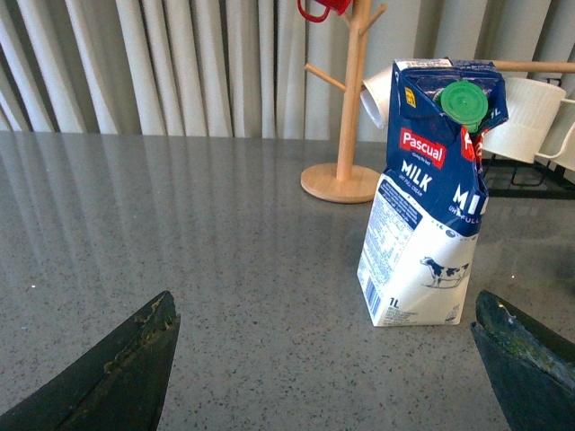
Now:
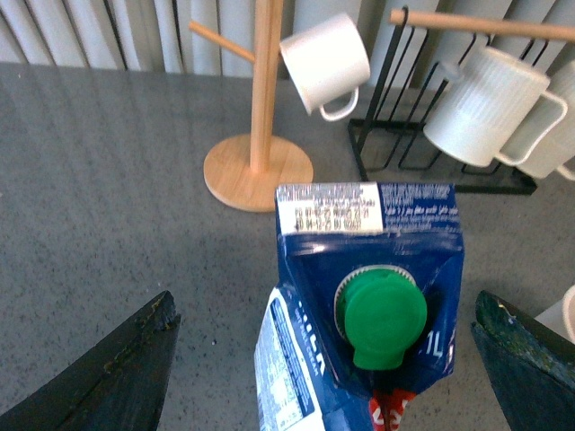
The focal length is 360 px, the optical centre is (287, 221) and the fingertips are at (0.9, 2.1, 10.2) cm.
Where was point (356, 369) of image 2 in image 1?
[452, 122]
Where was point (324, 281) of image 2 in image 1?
[427, 90]
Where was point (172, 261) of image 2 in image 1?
[284, 226]
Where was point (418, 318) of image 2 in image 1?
[482, 102]
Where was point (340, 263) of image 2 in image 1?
[435, 82]
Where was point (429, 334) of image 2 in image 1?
[491, 112]
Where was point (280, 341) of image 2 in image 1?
[389, 202]
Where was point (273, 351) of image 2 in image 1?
[383, 215]
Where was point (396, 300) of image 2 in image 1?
[468, 92]
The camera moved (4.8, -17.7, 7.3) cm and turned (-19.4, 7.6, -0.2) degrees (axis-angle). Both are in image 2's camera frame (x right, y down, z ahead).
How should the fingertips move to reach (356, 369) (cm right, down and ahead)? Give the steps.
Match in image 1: (452, 122)
Lens distortion: small
Without the rotation = (452, 122) rotated by (19.4, -7.6, 0.2) degrees = (419, -18)
Parallax in y = -18 − 369 = -387 px
Pixels from centre = -18 − 221 = -239 px
Depth = (focal length × move down − pixels from centre × move ahead) ÷ parallax = (360 × (-17.7) − (-239) × 7.3) ÷ (-387) = (-6372 − (-1744.7)) ÷ (-387) = -4627.3 ÷ (-387) = 12.0 cm
Right of the camera = (x − centre x) × depth ÷ focal length = (356 − 287) × 12.0 ÷ 360 = 2.3 cm
Down from the camera = (y − centre y) × depth ÷ focal length = (369 − 221) × 12.0 ÷ 360 = 4.9 cm
Offset = (right, down, depth) − fingertips = (2.3, 4.9, 12.0) − (0.9, 2.1, 10.2) = (1.4, 2.8, 1.8) cm
If I closed now, would that point be between the fingertips? no
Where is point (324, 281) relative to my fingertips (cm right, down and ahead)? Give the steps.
Match in image 1: (427, 90)
Lens distortion: small
Without the rotation = (427, 90) rotated by (19.4, -7.6, 0.2) degrees = (398, -63)
Parallax in y = -63 − 281 = -344 px
Pixels from centre = -63 − 221 = -284 px
Depth = (focal length × move down − pixels from centre × move ahead) ÷ parallax = (360 × (-17.7) − (-284) × 7.3) ÷ (-344) = (-6372 − (-2073.2)) ÷ (-344) = -4298.8 ÷ (-344) = 12.5 cm
Right of the camera = (x − centre x) × depth ÷ focal length = (324 − 287) × 12.5 ÷ 360 = 1.3 cm
Down from the camera = (y − centre y) × depth ÷ focal length = (281 − 221) × 12.5 ÷ 360 = 2.1 cm
Offset = (right, down, depth) − fingertips = (1.3, 2.1, 12.5) − (0.9, 2.1, 10.2) = (0.4, 0.0, 2.3) cm
If I closed now, would that point be between the fingertips? no
